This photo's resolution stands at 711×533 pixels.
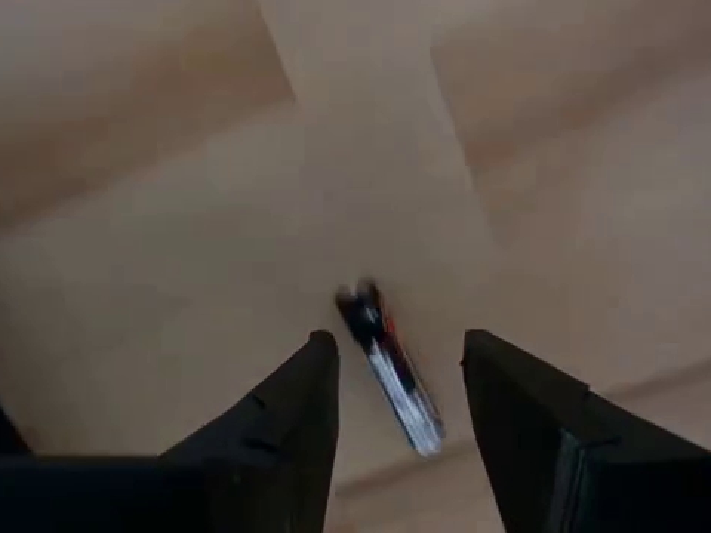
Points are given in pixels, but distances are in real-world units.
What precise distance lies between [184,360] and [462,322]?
6.9 cm

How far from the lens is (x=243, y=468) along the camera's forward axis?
1.80 inches

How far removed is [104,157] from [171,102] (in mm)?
20

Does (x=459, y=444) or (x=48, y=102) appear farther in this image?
(x=459, y=444)

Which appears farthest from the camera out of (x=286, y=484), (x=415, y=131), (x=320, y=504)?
(x=415, y=131)

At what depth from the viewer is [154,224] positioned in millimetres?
109

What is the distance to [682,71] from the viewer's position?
0.339 ft

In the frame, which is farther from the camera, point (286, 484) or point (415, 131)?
point (415, 131)

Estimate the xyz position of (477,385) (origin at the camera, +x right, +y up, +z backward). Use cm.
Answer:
(2.4, -2.3, -9.4)

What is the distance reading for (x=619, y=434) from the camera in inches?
2.40

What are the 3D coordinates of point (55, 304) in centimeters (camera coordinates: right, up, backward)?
(-7.2, -0.9, -11.3)

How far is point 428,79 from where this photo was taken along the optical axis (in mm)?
103

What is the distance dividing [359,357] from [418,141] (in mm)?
53

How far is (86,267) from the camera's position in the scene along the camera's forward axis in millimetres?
111

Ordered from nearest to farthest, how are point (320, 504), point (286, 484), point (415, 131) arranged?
point (286, 484) → point (320, 504) → point (415, 131)

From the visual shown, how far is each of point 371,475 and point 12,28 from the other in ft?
0.434

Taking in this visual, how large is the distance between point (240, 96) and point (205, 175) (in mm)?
19

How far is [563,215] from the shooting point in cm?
11.0

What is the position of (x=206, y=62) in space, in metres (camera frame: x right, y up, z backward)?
(-0.032, 0.043, -0.101)

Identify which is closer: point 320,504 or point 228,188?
point 320,504

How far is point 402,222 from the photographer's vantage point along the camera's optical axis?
0.110m

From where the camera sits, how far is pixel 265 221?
0.359 feet

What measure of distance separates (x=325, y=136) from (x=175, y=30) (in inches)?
1.50
